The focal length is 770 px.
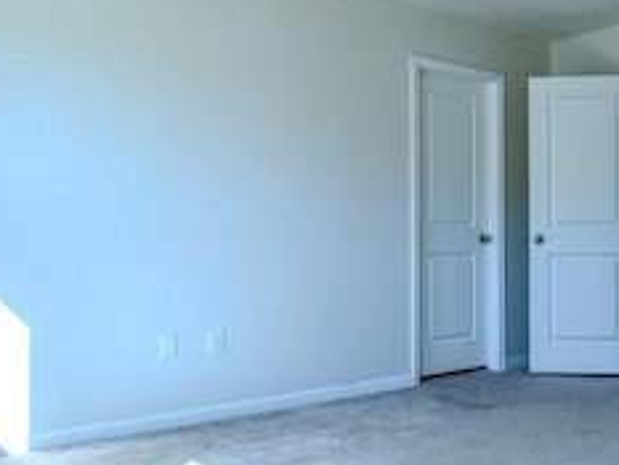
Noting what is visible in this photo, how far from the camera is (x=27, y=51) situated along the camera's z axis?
3.70 m

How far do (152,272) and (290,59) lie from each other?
1377mm

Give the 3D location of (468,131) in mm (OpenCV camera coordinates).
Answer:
(1111, -694, 5191)

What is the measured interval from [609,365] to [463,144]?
5.84 ft

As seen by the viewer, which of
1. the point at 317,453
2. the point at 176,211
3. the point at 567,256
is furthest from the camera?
the point at 567,256

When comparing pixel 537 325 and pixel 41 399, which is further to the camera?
pixel 537 325

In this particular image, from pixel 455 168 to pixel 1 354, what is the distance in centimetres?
285

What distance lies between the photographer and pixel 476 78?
17.0 ft

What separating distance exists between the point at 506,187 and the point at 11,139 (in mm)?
3064

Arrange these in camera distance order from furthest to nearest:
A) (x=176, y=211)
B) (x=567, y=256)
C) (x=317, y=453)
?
(x=567, y=256) > (x=176, y=211) > (x=317, y=453)

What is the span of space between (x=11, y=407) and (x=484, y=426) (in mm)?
2101

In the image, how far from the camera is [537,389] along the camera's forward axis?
4.56 metres

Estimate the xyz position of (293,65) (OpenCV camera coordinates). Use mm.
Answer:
(-55, -934, 4403)

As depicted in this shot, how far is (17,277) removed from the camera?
367 centimetres

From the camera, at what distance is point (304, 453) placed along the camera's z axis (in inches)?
135

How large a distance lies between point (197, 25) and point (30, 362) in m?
1.78

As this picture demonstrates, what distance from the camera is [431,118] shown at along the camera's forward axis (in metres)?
5.00

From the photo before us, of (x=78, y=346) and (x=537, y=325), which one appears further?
(x=537, y=325)

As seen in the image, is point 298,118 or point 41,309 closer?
point 41,309

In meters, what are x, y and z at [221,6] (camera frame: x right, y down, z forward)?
(-0.42, -1.18, 4.18)

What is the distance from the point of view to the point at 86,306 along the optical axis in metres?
3.83

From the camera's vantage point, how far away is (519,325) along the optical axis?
17.6ft

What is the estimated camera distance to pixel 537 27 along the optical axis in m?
5.20
